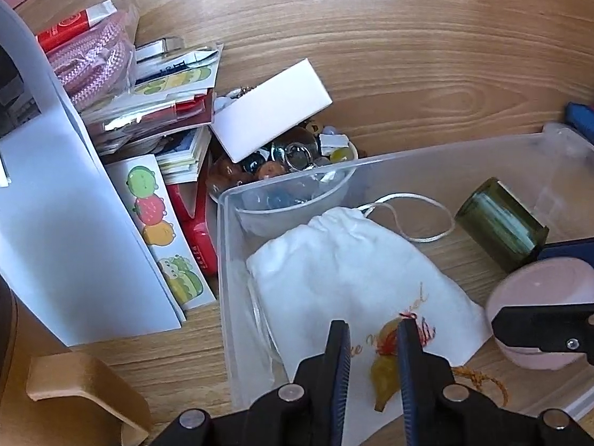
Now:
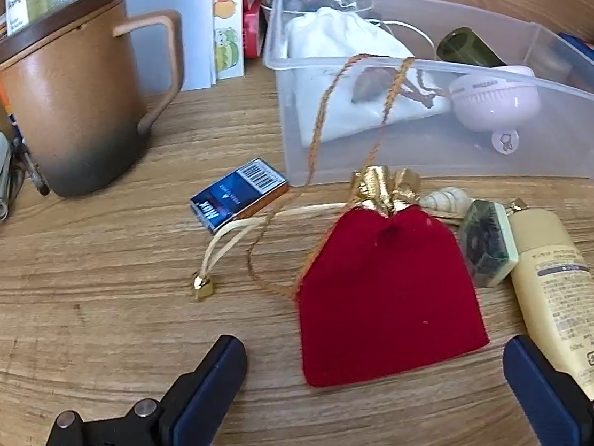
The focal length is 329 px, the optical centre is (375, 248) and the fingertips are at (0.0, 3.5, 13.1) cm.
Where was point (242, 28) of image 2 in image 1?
[191, 249]
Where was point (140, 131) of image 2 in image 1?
out of view
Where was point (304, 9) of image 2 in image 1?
[266, 208]
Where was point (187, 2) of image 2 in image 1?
[107, 239]
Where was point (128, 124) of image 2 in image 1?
out of view
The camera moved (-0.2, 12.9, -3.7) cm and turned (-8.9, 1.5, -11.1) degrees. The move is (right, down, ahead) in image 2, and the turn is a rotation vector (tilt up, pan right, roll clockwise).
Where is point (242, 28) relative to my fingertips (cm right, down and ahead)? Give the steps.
In image 1: (191, 249)
Lens distortion: too large to triangulate
Depth ≈ 20.4 cm
Right of the camera ≈ -10.6 cm
Down from the camera ≈ -17.6 cm
Offset = (right, down, depth) - fingertips = (-10.6, -17.6, 20.4) - (0.0, 3.5, 13.1) = (-10.6, -21.1, 7.3) cm
Would closing now pinch that exact spot? no
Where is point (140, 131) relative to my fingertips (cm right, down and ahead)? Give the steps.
In image 1: out of view, so can't triangulate
Depth ≈ 15.2 cm
Right of the camera ≈ -14.2 cm
Down from the camera ≈ -7.1 cm
Offset = (right, down, depth) - fingertips = (-14.2, -7.1, 15.2) - (0.0, 3.5, 13.1) = (-14.2, -10.6, 2.1) cm
Would closing now pinch that exact spot? no
